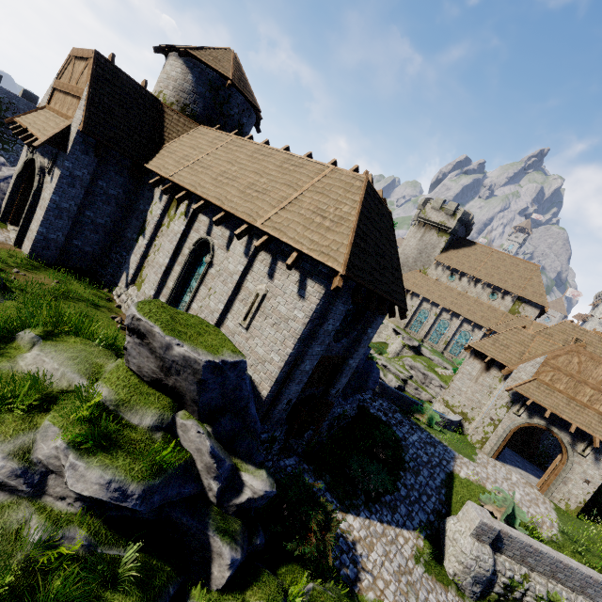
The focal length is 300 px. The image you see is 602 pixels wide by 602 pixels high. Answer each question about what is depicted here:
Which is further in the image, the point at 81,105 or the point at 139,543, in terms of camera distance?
the point at 81,105

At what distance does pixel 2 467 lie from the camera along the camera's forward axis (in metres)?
5.11

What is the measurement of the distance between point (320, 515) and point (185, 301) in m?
8.75

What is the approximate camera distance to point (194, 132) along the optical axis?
15.2 metres

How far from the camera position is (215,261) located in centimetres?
1108

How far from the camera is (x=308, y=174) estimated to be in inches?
427

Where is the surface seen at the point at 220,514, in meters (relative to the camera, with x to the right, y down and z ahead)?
(-1.82, 4.83, 6.82)

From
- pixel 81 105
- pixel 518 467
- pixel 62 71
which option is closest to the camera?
pixel 81 105

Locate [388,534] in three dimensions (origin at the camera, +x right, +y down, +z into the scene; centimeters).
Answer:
(337, 905, 1166)

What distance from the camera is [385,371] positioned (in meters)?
30.5

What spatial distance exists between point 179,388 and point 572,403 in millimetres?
23169

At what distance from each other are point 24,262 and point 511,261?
172 feet

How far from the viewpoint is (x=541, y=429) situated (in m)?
27.2

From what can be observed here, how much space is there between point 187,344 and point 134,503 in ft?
9.58

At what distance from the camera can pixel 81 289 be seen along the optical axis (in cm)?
1289

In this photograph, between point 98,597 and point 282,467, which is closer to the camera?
point 98,597

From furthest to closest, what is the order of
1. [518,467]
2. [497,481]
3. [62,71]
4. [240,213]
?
1. [518,467]
2. [497,481]
3. [62,71]
4. [240,213]

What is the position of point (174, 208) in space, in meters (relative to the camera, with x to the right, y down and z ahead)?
(-5.46, -4.00, 13.00)

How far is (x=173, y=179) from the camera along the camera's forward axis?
1252 centimetres

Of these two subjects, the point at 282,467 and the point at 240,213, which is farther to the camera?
the point at 282,467

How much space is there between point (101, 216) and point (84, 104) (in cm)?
453

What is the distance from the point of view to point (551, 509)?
56.4 ft

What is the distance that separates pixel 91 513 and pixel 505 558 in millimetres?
15761
